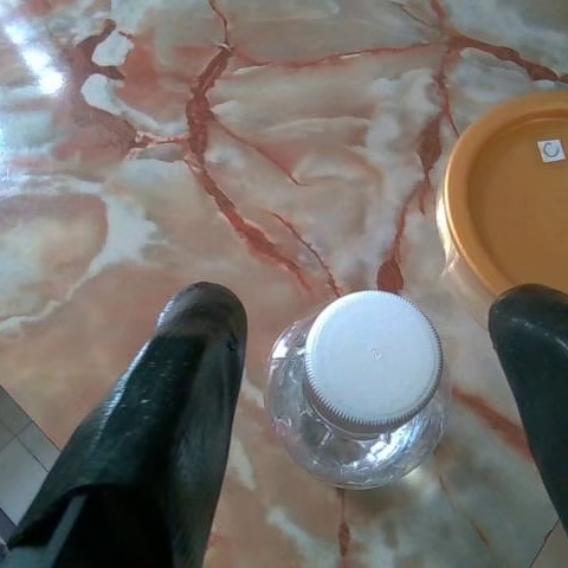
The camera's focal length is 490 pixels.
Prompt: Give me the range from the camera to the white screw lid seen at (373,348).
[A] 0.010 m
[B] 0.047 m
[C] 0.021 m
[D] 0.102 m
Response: D

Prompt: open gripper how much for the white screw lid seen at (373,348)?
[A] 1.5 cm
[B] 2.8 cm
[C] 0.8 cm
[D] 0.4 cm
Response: B

